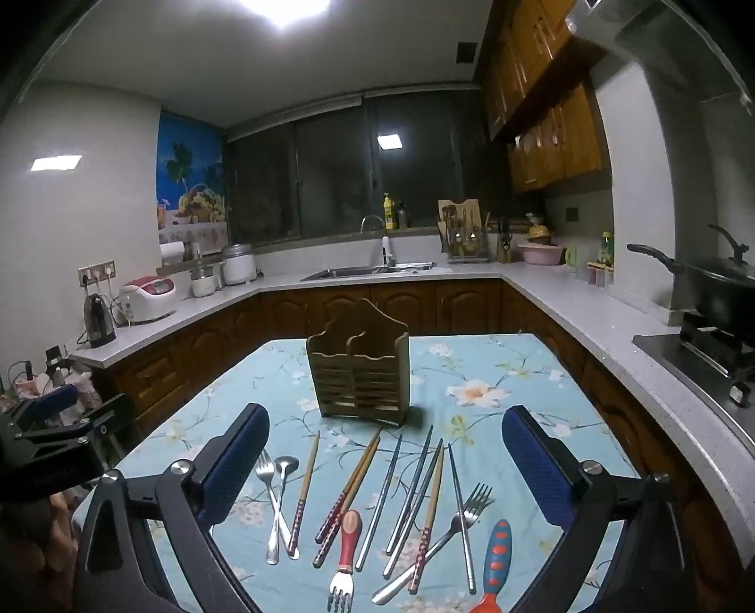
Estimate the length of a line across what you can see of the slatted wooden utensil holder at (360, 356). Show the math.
True size ≈ 18.7 cm
Edges: (357, 301), (357, 417)
Size in the image = 417 - 301 = 116 px
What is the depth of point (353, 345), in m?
0.43
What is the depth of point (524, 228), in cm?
178.9
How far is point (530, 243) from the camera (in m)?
1.64
